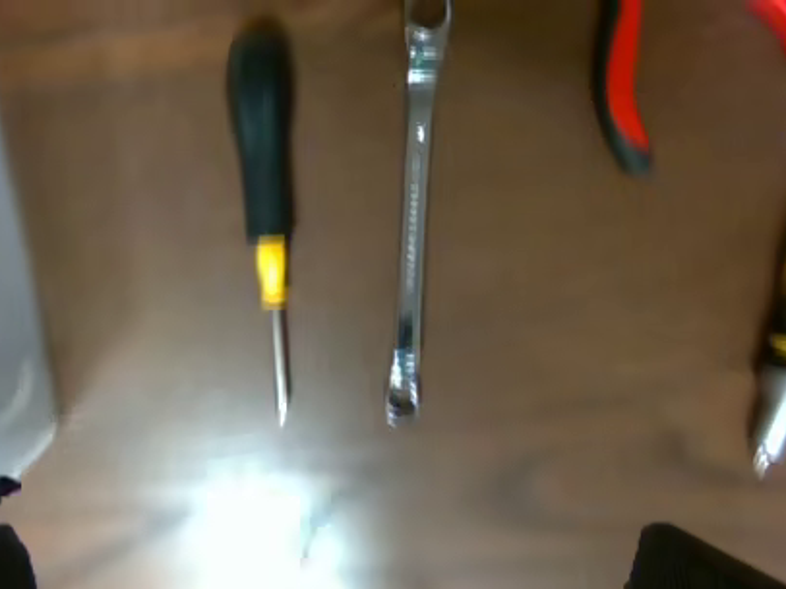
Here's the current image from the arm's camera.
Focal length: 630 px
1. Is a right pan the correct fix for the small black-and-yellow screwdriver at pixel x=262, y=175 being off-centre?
no
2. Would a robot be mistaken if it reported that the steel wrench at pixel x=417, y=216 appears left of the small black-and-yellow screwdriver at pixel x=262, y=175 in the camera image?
yes
